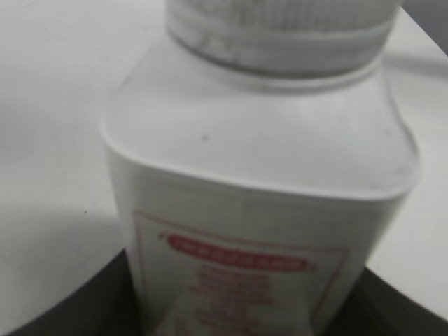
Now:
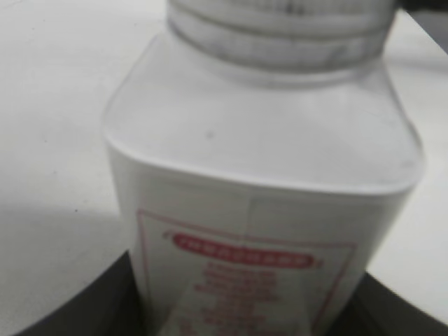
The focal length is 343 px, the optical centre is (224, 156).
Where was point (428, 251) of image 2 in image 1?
[436, 264]
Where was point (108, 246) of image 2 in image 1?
[117, 248]
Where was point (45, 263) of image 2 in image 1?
[55, 263]
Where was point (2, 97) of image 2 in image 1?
[16, 98]
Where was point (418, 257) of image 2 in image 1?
[426, 269]
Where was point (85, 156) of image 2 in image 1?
[96, 158]
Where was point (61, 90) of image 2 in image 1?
[73, 92]
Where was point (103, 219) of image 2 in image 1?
[112, 221]
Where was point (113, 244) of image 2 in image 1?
[122, 247]
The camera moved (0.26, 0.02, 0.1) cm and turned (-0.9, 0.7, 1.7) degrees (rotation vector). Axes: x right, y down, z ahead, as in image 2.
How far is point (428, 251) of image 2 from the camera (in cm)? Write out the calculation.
Same point in image 1: (436, 264)
Lens distortion: small
Corrected for the turn = (436, 264) rotated by (0.9, -0.7, -1.7) degrees = (432, 251)
Shift in x = 432 − 428 = 4 px, too small to triangulate
Estimated depth ≈ 15.9 cm
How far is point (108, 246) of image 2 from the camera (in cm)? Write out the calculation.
Same point in image 1: (117, 248)
Lens distortion: small
Corrected for the turn = (117, 248) rotated by (0.9, -0.7, -1.7) degrees = (116, 246)
Shift in x = 116 − 108 = 8 px, too small to triangulate
Estimated depth ≈ 13.9 cm
